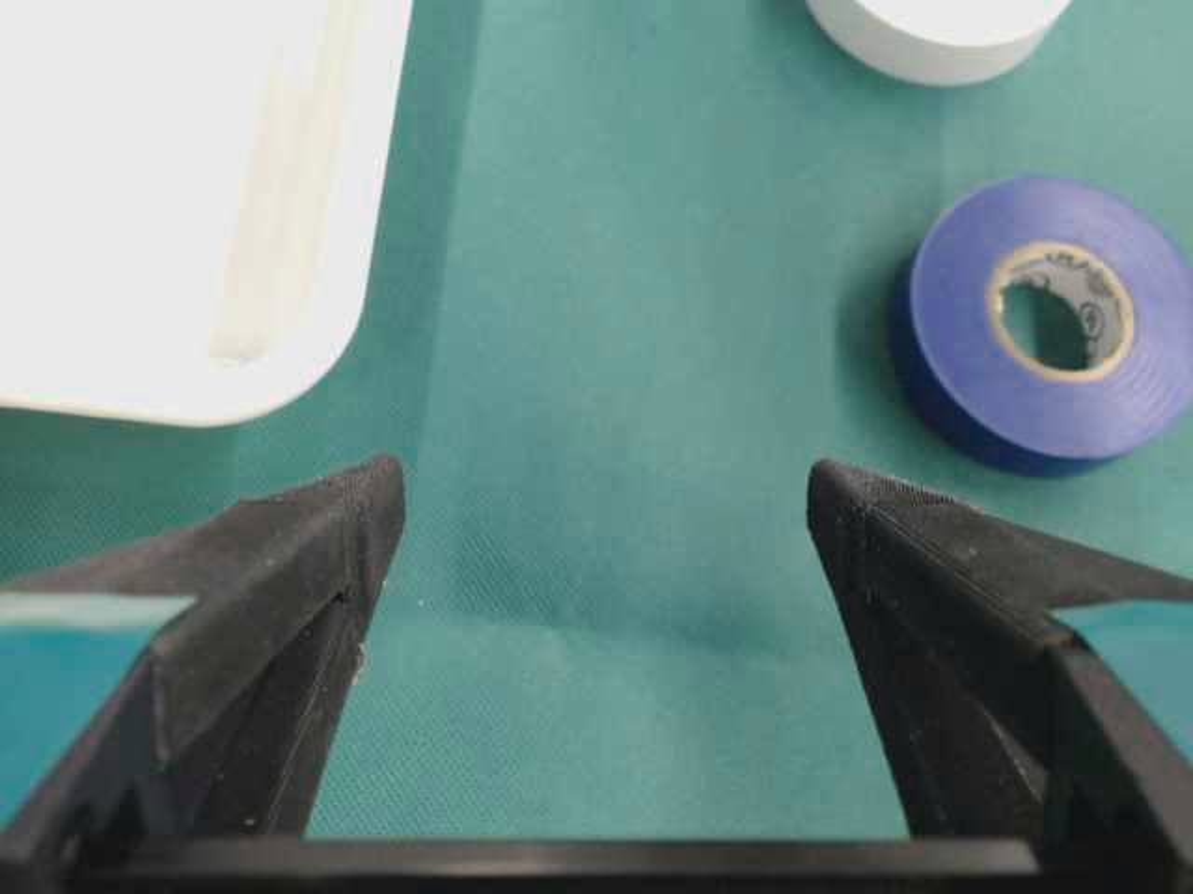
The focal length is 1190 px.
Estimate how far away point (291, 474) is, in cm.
27.3
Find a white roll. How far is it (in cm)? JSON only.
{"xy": [921, 41], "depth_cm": 30.6}
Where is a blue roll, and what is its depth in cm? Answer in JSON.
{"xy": [1063, 237], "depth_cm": 29.0}
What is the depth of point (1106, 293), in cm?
29.0
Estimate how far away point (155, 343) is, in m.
0.28
